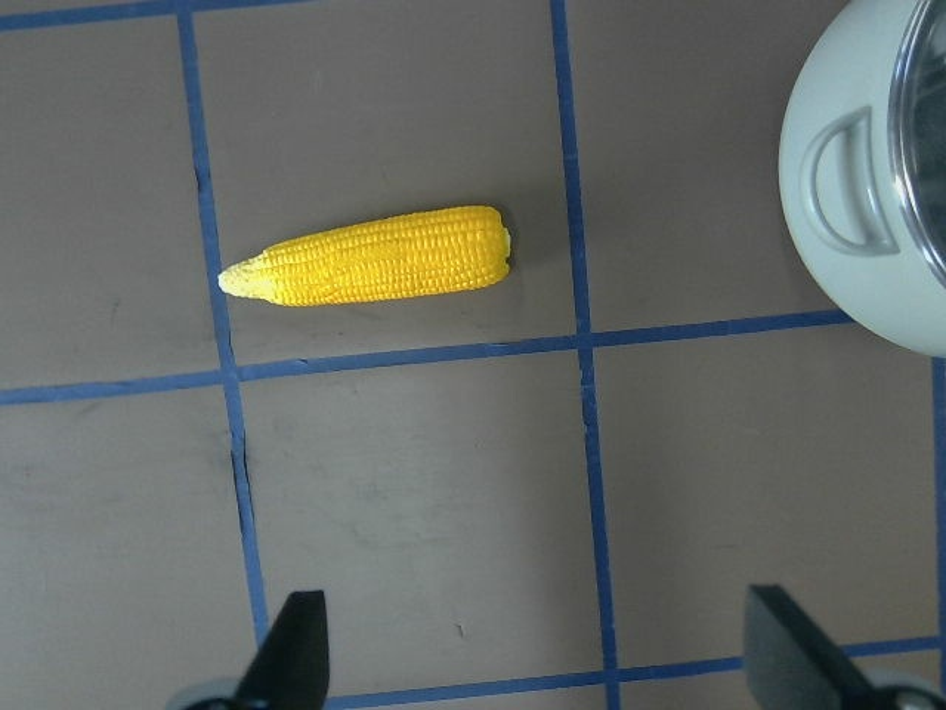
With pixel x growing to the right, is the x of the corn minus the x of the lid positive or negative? negative
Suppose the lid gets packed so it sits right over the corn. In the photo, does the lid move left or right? left
